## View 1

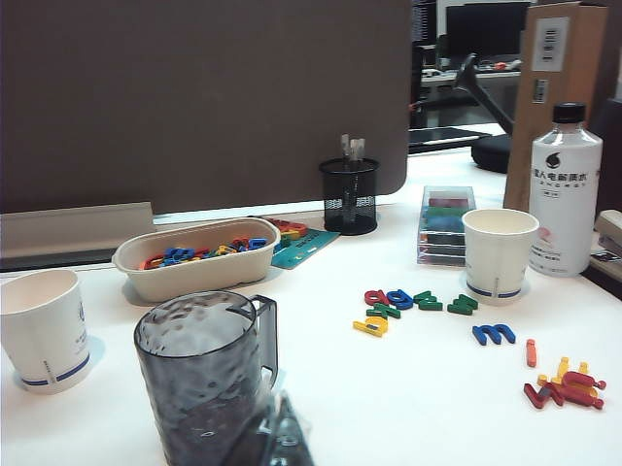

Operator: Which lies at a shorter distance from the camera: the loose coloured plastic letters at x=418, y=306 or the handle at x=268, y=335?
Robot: The handle.
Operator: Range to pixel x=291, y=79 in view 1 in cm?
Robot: 66.6 centimetres.
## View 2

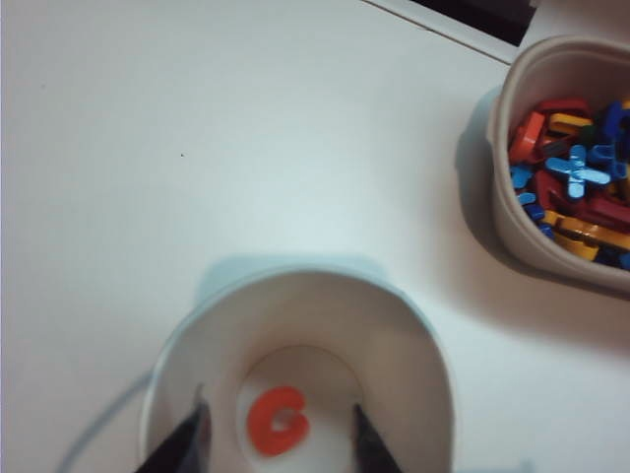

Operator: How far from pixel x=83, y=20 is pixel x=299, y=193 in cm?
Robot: 15.8 centimetres.
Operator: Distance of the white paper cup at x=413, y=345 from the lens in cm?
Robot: 11.8 centimetres.
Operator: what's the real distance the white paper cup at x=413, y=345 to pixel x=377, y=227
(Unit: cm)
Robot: 10.1 centimetres.
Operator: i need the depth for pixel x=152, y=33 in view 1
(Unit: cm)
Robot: 61.5 centimetres.
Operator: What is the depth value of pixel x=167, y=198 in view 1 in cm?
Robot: 70.9 centimetres.
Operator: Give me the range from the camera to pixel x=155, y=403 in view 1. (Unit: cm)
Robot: 27.1 centimetres.
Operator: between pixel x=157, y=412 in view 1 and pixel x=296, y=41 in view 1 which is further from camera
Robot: Pixel x=296, y=41 in view 1.
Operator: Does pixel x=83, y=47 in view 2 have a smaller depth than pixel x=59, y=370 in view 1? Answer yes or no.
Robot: Yes.
